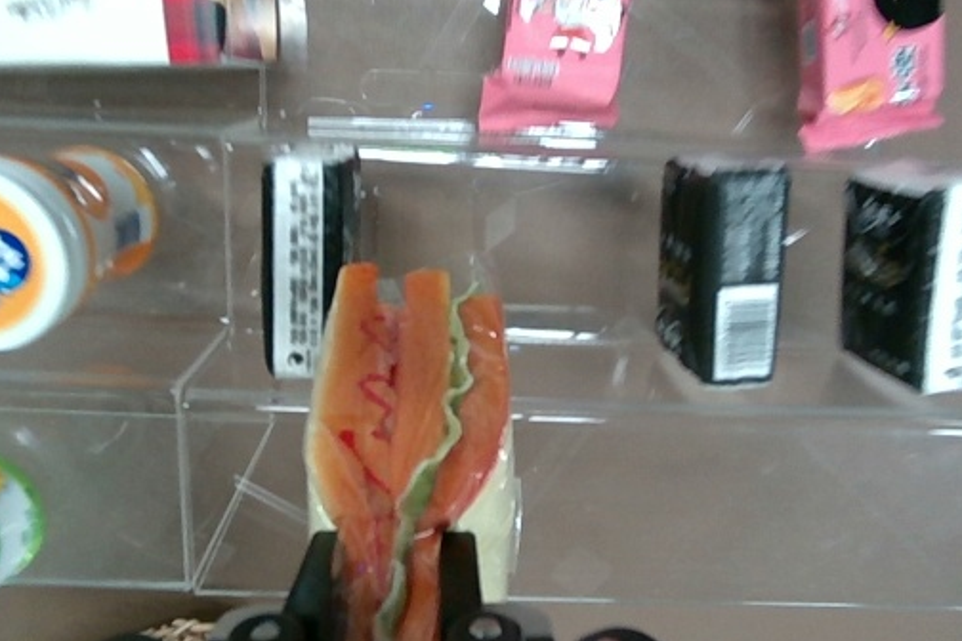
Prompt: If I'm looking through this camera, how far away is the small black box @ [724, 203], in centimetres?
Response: 23.1 centimetres

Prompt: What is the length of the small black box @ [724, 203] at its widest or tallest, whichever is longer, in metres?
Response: 0.075 metres

